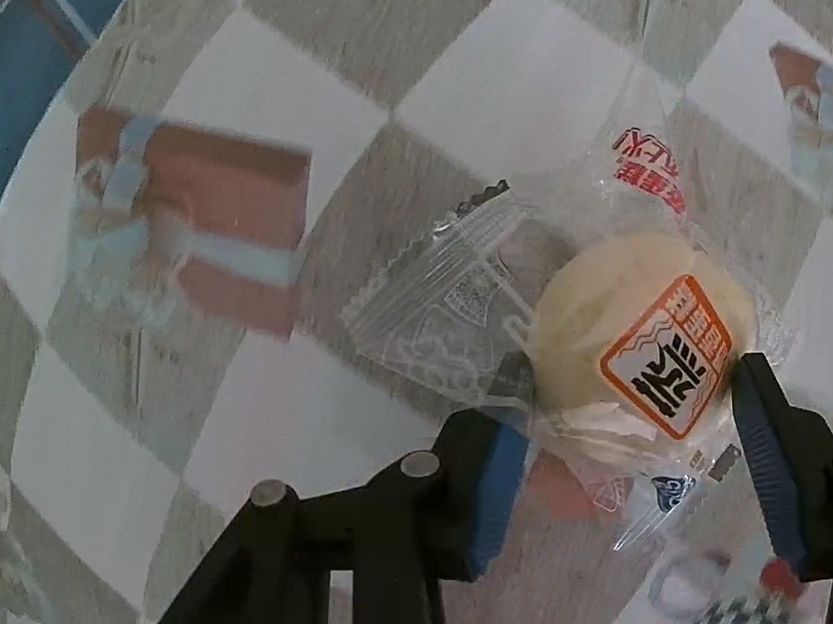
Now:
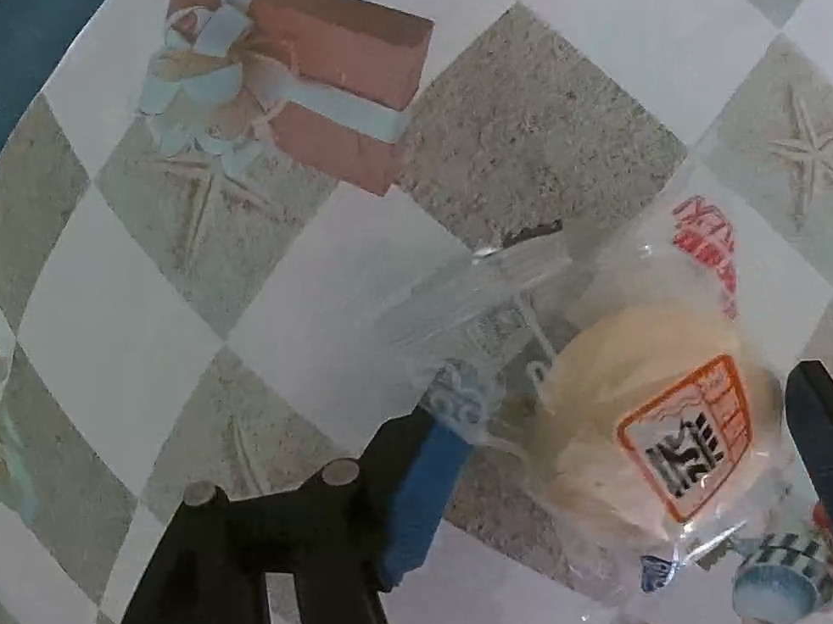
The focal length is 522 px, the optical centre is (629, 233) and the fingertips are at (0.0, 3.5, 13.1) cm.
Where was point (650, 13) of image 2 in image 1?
[533, 101]
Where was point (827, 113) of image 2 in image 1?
[740, 177]
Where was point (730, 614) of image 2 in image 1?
out of view
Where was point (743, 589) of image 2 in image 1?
out of view
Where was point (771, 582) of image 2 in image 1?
out of view
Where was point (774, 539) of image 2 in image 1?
[721, 606]
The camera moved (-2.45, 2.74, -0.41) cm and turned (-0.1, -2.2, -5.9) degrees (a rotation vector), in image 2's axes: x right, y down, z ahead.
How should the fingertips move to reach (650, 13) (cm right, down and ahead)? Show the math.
Same point in image 1: (533, 101)
Lens distortion: small
With the camera's turn undone = (533, 101) rotated by (0.1, 2.2, 5.9) degrees = (568, 93)
Parallax in x = 568 − 650 = -82 px
Pixels from centre = 568 − 629 = -61 px
Depth = (focal length × move right − pixels from centre × move ahead) ÷ parallax = (522 × (-2.45) − (-61) × (-0.41)) ÷ (-82) = (-1278.9 − 25.01) ÷ (-82) = -1303.91 ÷ (-82) = 15.9 cm
Right of the camera ≈ 0.7 cm
Down from the camera ≈ -7.2 cm
From the fingertips = (right, down, depth) − fingertips = (0.7, -7.2, 15.9) − (0.0, 3.5, 13.1) = (0.7, -10.7, 2.8) cm
Would closing now pinch that exact spot? no
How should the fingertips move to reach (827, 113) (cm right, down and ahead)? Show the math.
Same point in image 1: (740, 177)
Lens distortion: too large to triangulate
Depth by eye ≈ 16.9 cm
Right of the camera ≈ 6.9 cm
Down from the camera ≈ -4.2 cm
From the fingertips = (right, down, depth) − fingertips = (6.9, -4.2, 16.9) − (0.0, 3.5, 13.1) = (6.9, -7.7, 3.8) cm
Would closing now pinch that exact spot? no
